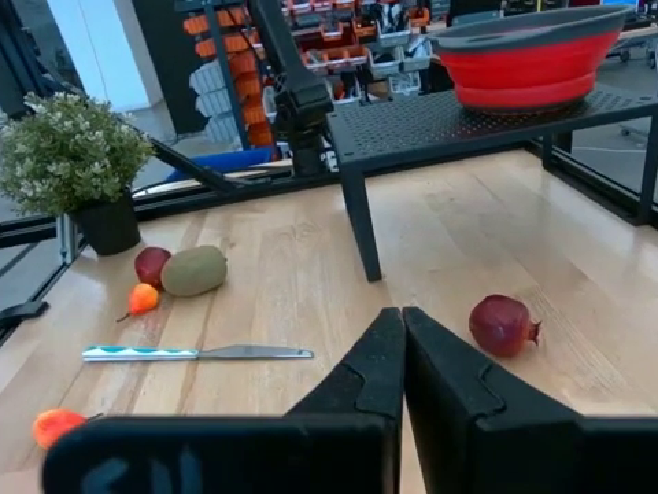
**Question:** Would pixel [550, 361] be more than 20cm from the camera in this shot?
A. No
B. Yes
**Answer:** B. Yes

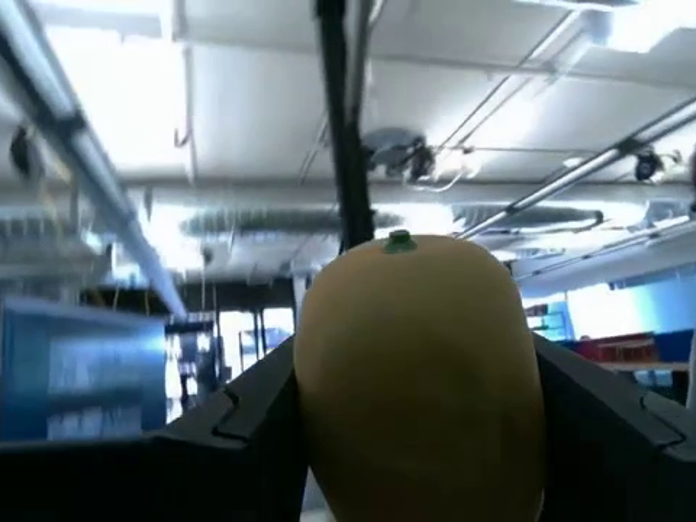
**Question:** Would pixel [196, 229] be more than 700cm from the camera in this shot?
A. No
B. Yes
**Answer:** A. No

